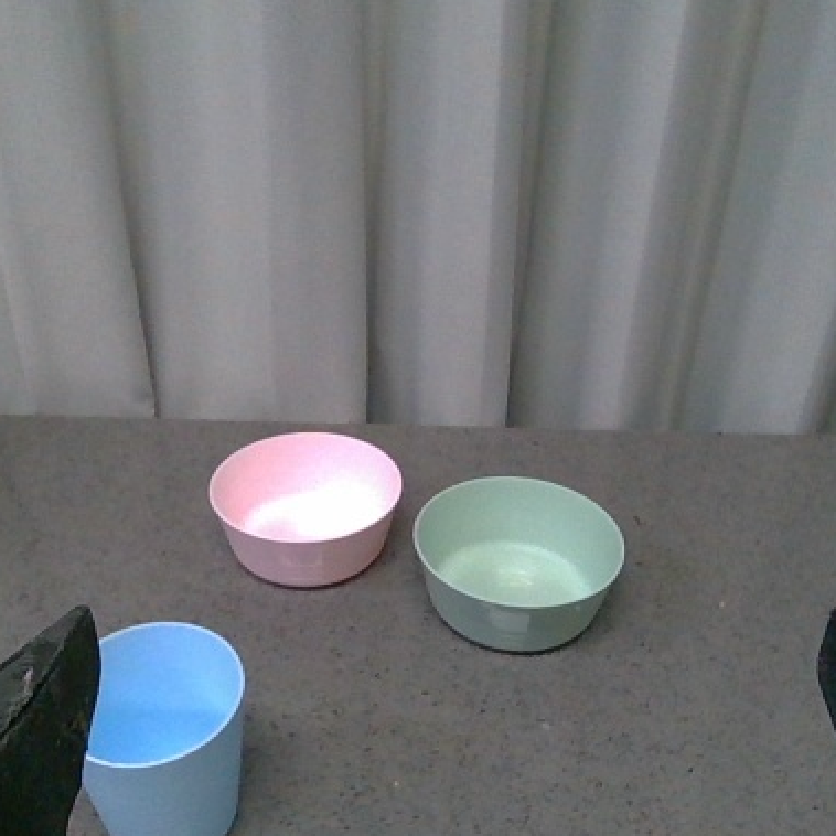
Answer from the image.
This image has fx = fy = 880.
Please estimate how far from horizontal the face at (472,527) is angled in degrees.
64 deg
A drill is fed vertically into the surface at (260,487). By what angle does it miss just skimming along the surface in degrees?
26 deg
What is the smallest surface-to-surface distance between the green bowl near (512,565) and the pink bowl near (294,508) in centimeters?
1.5 centimetres
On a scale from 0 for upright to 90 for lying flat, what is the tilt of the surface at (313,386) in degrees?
4 deg
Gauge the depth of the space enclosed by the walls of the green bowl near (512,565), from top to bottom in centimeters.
4.2 centimetres
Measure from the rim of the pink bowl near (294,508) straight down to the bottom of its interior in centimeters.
4.2 centimetres
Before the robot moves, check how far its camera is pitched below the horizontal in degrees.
29 deg
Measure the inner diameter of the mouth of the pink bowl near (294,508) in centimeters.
11.6 centimetres
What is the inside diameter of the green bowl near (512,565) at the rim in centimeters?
11.0 centimetres
